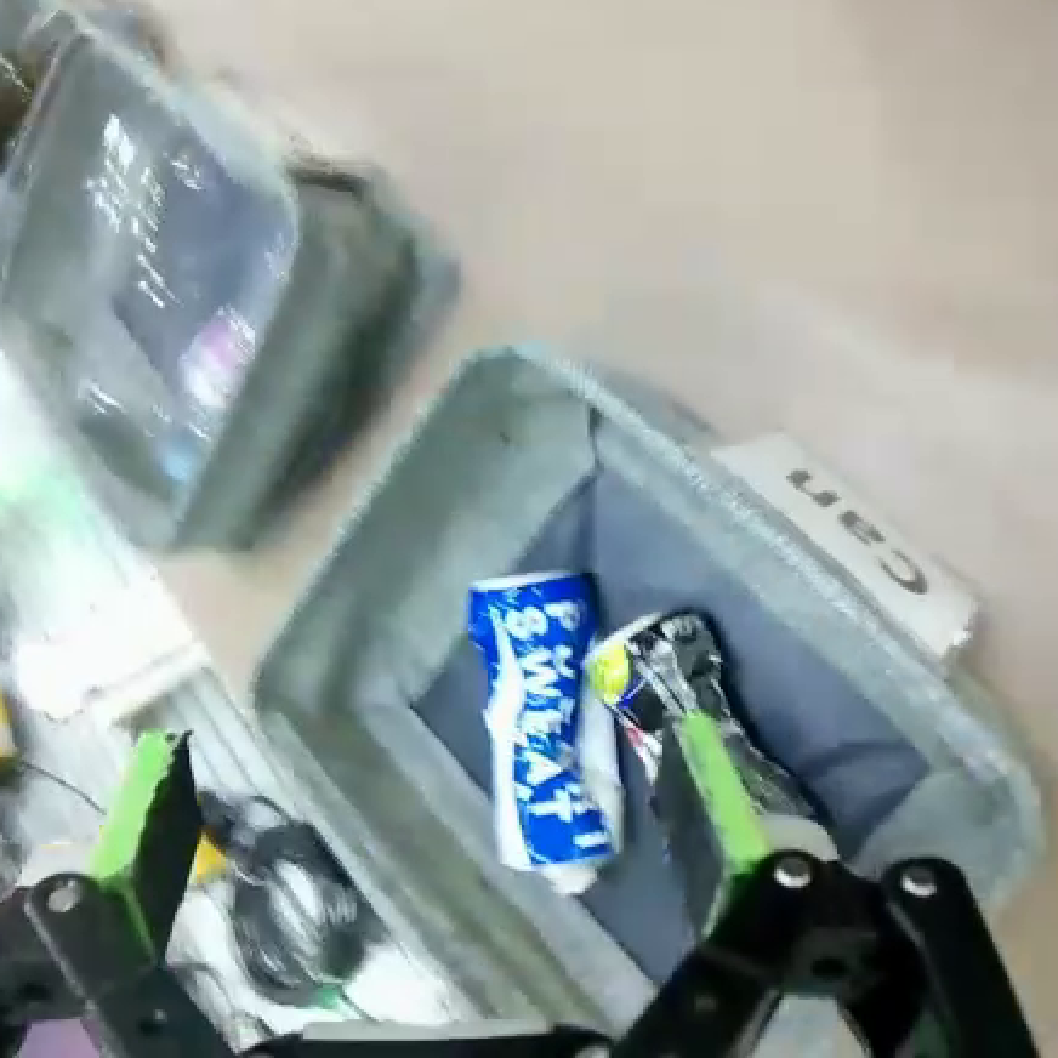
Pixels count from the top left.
the blue can at (544, 721)_width: 4.8 cm
camera range to the basket at (365, 598): 41.6 cm
